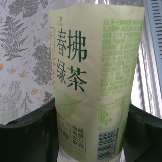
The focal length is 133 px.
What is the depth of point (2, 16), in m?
0.420
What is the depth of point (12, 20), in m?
0.410
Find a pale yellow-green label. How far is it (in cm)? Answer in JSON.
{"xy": [97, 67], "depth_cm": 6.3}
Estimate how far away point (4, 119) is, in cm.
33.6
